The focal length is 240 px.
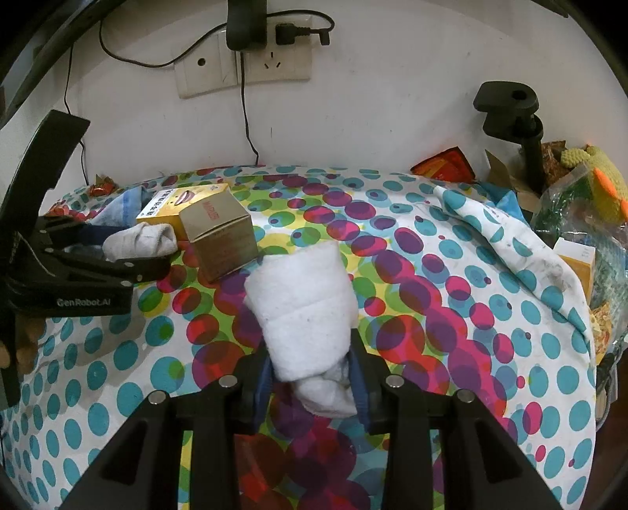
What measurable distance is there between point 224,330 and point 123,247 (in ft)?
0.365

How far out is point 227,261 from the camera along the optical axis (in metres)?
0.162

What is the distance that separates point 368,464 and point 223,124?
352 millimetres

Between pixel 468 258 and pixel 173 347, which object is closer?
pixel 173 347

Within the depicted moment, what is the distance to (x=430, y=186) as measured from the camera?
256mm

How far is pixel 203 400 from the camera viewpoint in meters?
0.063

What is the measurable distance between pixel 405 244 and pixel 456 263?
0.154ft

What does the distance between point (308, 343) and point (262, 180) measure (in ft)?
0.748

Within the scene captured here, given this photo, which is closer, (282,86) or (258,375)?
(258,375)

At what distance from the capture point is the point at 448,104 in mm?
199

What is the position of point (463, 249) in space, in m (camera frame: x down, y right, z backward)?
(-0.019, 0.137, -0.182)

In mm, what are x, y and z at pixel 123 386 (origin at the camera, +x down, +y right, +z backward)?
(75, -121, -109)

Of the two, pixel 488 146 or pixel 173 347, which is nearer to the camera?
pixel 173 347

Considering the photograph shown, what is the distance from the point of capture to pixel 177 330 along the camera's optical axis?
5.49 inches

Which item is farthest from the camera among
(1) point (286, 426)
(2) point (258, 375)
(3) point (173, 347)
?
(3) point (173, 347)

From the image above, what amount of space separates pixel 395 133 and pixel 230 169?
8.38 inches

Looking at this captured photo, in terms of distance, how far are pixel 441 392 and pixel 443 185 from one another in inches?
9.94

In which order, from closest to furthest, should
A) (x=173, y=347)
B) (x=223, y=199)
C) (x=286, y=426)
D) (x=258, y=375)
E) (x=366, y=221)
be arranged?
(x=258, y=375), (x=286, y=426), (x=173, y=347), (x=223, y=199), (x=366, y=221)

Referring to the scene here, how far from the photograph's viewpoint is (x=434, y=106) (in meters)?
0.207

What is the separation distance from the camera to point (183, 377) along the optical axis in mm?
118

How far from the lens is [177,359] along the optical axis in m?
0.126

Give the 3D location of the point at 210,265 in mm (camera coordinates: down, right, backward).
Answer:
(-4, -67, -154)

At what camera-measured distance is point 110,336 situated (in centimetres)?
13.3
